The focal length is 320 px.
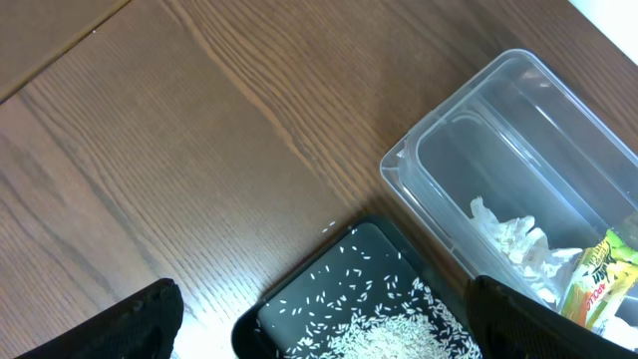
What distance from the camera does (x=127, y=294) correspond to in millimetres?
341

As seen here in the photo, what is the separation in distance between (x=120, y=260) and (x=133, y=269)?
17mm

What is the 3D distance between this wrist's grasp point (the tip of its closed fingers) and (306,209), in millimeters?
255

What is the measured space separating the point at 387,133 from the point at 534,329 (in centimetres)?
30.5

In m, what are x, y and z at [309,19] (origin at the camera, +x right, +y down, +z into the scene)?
(-0.014, -0.188, 0.377)

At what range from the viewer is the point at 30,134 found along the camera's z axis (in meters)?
0.36

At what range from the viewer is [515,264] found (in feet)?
1.01

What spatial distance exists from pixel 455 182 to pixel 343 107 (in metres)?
0.15

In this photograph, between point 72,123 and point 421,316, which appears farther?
point 72,123

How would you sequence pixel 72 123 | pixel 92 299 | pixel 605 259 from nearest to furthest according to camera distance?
pixel 605 259 → pixel 92 299 → pixel 72 123

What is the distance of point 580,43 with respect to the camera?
1.212 ft

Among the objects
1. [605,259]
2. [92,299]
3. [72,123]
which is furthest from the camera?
[72,123]

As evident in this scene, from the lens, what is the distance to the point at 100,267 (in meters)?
0.34

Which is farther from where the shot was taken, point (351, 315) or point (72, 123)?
point (72, 123)

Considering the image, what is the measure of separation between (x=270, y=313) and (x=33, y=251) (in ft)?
0.88

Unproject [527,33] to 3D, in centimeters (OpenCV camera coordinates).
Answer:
(24.0, -17.1, 37.2)

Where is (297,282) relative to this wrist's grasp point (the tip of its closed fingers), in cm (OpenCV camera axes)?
(-2.4, 7.2, 24.1)

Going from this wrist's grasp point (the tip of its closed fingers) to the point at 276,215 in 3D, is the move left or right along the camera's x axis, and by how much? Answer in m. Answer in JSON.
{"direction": "left", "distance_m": 0.047}

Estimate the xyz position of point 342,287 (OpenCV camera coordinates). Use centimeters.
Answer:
(2.2, 11.1, 33.6)

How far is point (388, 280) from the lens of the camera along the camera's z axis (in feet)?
1.10

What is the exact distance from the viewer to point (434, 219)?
34.4 cm

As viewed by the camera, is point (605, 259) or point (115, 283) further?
point (115, 283)

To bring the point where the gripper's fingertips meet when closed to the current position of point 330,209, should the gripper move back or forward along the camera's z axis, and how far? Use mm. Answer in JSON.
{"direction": "forward", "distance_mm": 255}

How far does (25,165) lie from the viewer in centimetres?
35.9

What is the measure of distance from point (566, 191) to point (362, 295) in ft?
0.82

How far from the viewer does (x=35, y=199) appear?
0.35 metres

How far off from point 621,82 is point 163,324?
49.5 cm
